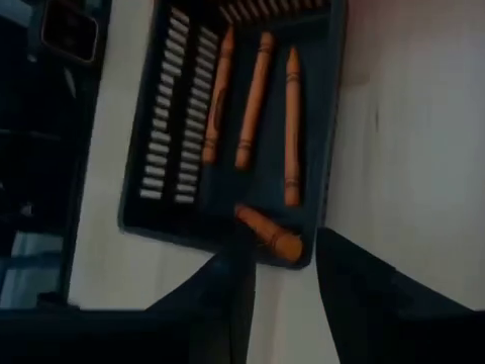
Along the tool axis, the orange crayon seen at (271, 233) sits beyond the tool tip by 35 mm.
